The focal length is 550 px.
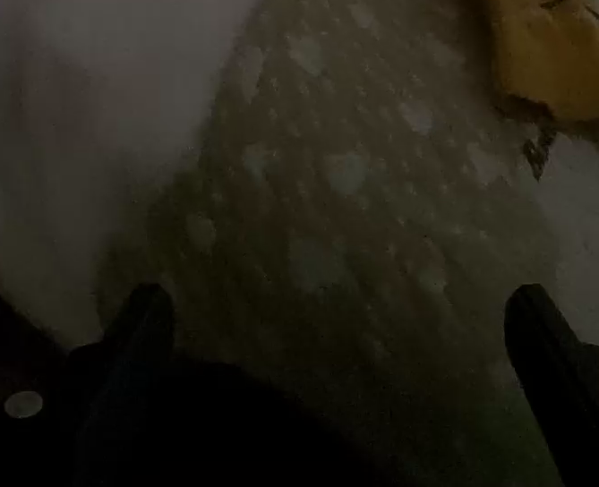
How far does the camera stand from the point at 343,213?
0.161m

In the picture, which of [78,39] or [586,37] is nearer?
[78,39]

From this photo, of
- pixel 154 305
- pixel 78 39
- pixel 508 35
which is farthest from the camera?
pixel 508 35

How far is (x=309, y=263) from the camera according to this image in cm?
16.4

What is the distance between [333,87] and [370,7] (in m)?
0.044

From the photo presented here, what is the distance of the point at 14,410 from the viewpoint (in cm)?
7.6

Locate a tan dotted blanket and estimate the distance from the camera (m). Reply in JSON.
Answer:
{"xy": [347, 154], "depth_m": 0.162}

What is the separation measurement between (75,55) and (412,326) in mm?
132

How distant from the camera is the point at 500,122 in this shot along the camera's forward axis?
180 millimetres

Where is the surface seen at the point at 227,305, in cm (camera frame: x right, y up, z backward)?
(-2.4, -2.1, -18.2)

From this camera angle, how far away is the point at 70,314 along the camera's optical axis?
0.817ft

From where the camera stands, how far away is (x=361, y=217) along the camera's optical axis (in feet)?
0.528

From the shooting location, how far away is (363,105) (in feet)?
0.548

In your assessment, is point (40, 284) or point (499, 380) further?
point (40, 284)

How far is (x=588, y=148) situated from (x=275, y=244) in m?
0.129

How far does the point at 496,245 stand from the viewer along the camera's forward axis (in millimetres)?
165

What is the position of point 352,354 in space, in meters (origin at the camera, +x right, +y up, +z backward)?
(0.016, -0.035, -0.168)

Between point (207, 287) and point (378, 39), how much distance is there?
10.2 cm
